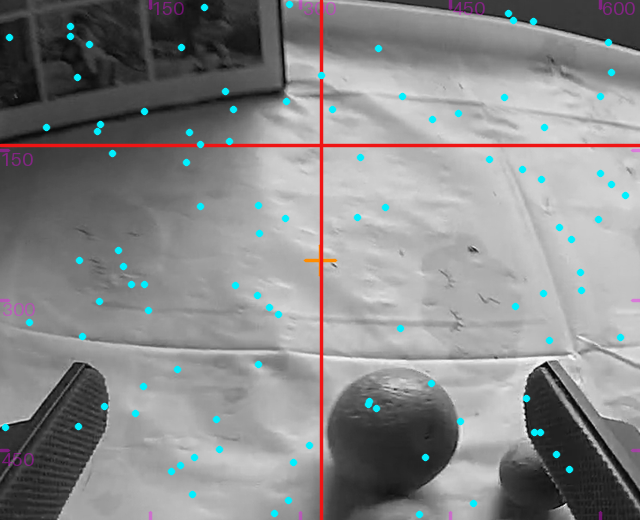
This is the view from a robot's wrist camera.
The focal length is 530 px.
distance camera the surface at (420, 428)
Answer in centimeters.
The surface at (420, 428) sits about 14.1 centimeters away.
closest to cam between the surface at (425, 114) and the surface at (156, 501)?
That would be the surface at (156, 501).
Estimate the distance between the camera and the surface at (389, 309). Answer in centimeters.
About 20.8 centimeters.
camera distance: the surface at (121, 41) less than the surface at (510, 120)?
Yes.
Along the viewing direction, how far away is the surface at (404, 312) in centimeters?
Approximately 20.7 centimeters.
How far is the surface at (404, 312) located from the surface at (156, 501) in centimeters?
Around 11.6 centimeters.
